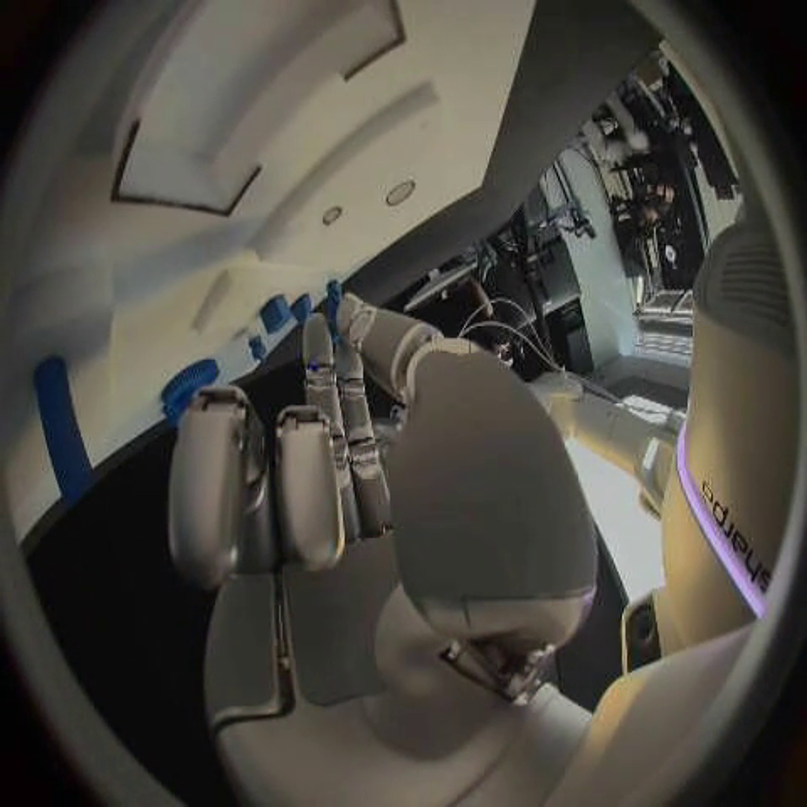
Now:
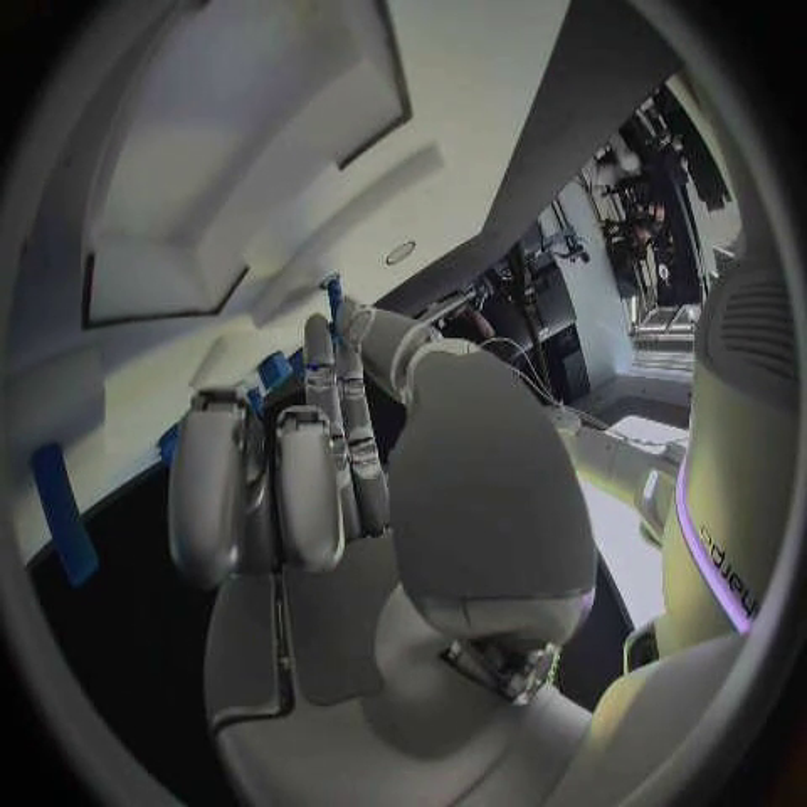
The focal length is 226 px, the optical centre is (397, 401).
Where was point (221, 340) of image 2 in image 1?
[225, 274]
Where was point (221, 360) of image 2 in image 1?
[224, 298]
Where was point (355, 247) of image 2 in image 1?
[357, 179]
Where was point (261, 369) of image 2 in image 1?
[263, 312]
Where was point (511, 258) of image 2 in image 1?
[515, 226]
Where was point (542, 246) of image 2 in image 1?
[547, 218]
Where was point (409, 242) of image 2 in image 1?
[408, 182]
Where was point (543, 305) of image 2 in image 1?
[548, 277]
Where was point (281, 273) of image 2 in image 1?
[286, 201]
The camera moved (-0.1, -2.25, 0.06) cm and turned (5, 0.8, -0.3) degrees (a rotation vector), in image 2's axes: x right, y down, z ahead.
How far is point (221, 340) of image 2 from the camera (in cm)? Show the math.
In image 1: (225, 274)
Lens distortion: too large to triangulate
Depth by eye: about 10.0 cm
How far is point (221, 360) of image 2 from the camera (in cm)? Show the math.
In image 1: (224, 298)
Lens distortion: too large to triangulate
Depth by eye: about 11.5 cm
